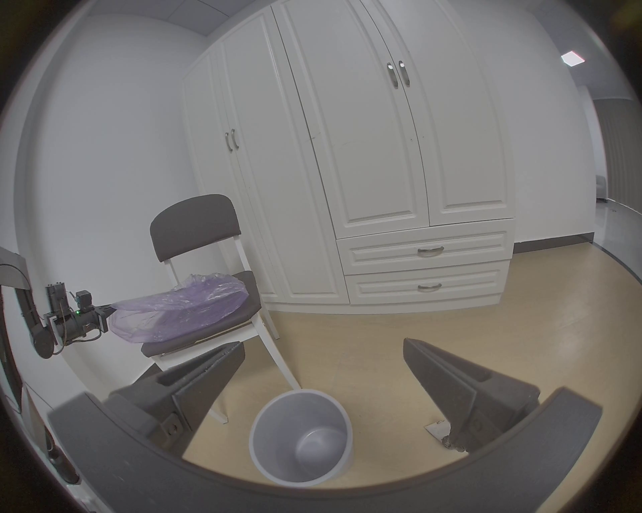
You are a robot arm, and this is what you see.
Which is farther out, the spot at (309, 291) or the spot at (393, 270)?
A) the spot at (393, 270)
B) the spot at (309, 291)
B)
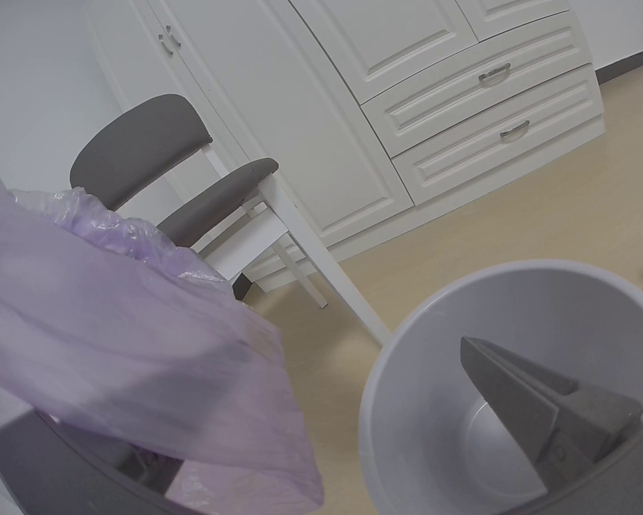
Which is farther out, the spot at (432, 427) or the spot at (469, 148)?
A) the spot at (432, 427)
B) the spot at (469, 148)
B)
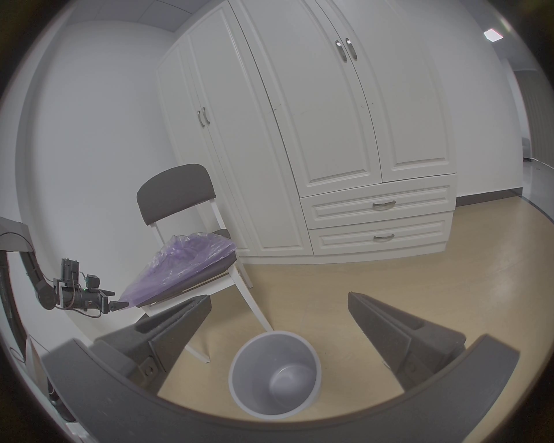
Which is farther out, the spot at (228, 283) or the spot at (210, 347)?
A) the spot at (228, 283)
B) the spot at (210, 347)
B)
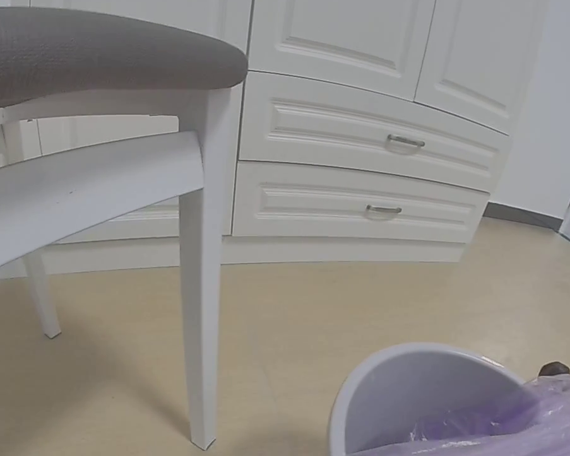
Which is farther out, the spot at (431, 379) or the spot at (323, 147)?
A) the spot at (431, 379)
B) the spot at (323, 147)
B)
